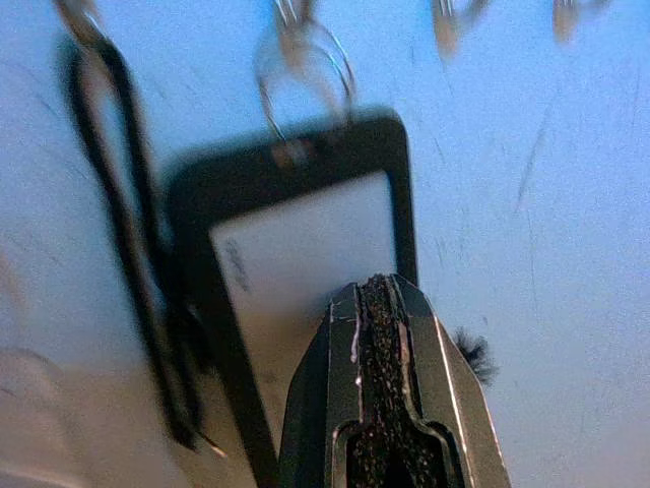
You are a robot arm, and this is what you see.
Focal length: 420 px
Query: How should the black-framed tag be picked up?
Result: Grip its frame gently, then unhook the ring.
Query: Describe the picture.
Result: A dark gripper points toward a black-framed rectangular tag hanging from a metal ring, with a black looped strap to its left and a pale, scuffed surface behind.
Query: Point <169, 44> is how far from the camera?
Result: About 3.4 inches.
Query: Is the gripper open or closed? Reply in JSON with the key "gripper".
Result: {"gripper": "closed"}
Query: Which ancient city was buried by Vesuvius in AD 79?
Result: Pompeii
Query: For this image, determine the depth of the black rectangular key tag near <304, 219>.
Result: About 4.0 inches.
